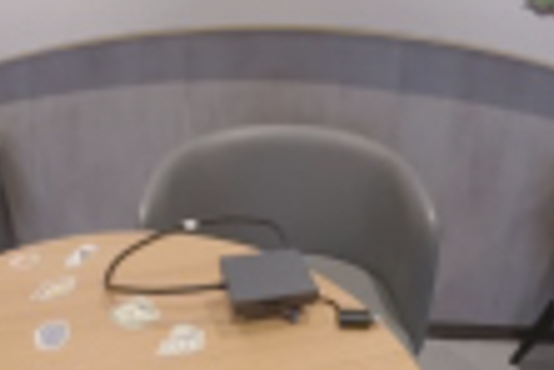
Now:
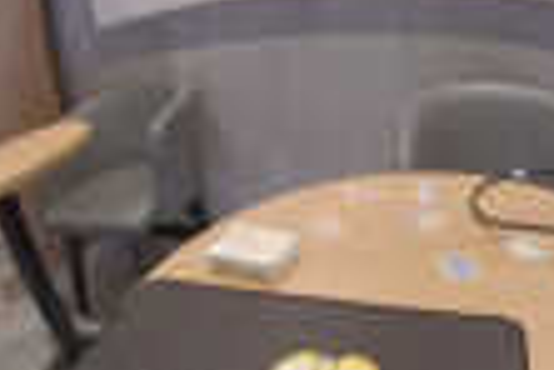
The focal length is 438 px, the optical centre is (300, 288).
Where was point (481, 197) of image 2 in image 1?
[128, 257]
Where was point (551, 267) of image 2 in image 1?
[149, 331]
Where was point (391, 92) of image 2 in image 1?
[177, 142]
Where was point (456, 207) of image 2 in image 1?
[94, 270]
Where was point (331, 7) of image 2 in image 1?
[122, 58]
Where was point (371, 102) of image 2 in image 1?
[158, 153]
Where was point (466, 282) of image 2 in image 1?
[48, 352]
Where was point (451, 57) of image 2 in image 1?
[235, 102]
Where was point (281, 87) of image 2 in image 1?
[77, 141]
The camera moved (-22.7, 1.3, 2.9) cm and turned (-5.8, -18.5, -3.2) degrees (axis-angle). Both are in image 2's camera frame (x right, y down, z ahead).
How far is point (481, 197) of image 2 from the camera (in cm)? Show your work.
Same point in image 1: (128, 257)
Lens distortion: too large to triangulate
Depth ≈ 44.3 cm
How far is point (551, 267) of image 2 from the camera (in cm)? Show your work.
Same point in image 1: (149, 331)
Lens distortion: too large to triangulate
Depth ≈ 33.4 cm
